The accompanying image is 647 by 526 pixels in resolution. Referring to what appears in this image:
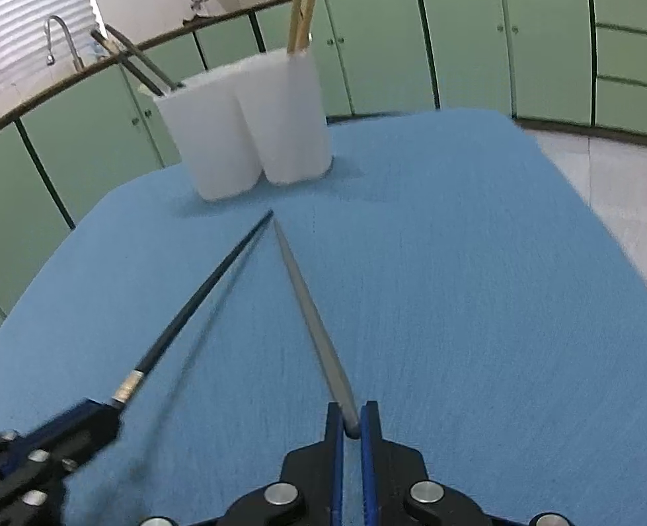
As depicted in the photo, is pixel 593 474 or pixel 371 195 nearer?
pixel 593 474

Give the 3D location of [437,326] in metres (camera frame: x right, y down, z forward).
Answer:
(0.059, 0.032, 0.202)

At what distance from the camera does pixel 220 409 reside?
19.4 centimetres

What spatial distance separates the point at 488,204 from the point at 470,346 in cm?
13.8

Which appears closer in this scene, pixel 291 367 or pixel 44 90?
pixel 291 367

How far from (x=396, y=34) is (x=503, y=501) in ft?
6.354

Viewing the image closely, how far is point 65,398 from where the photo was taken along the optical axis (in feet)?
0.758

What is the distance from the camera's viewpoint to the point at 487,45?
1.466 m

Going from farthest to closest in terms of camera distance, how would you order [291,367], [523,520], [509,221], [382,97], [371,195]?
1. [382,97]
2. [371,195]
3. [509,221]
4. [291,367]
5. [523,520]

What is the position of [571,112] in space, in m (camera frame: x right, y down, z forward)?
(1.051, -0.690, 1.439)

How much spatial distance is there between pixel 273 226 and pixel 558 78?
1652 mm

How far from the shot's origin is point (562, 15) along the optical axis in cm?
119.6

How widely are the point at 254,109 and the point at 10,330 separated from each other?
34.1 cm

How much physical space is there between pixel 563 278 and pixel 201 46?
2.007m

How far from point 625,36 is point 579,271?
163.9cm

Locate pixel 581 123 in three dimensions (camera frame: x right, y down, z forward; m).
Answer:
(1.103, -0.649, 1.437)

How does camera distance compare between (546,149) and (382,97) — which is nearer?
(546,149)

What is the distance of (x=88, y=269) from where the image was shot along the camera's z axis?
37.7 centimetres

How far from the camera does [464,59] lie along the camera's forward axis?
1.567 m

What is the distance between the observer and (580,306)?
0.186 meters

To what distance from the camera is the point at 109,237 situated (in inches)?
16.76

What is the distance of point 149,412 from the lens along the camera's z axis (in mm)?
204

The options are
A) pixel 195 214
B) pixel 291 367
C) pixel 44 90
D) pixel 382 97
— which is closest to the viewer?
pixel 291 367
